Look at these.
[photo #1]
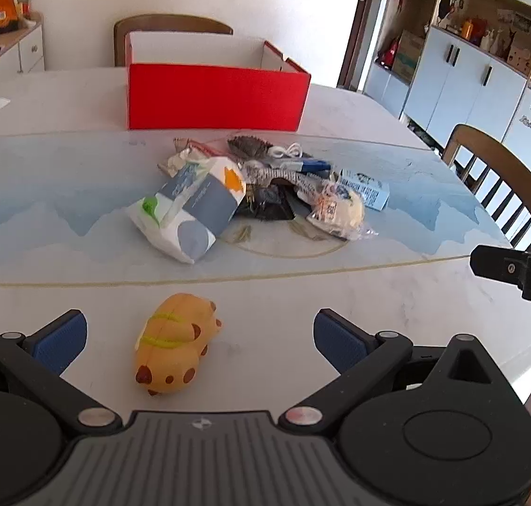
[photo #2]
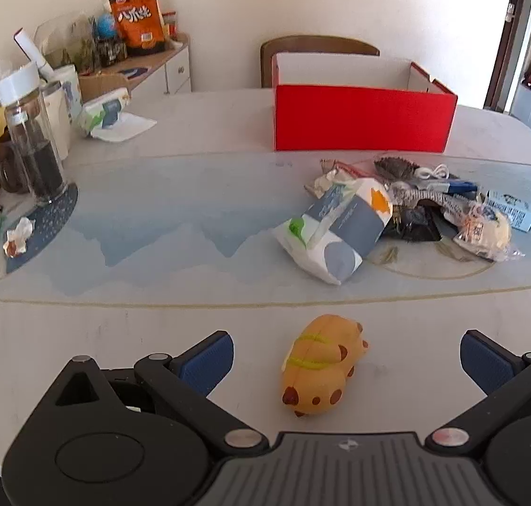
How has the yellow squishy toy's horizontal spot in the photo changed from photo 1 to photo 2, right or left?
Right.
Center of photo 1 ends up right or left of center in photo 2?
Right.
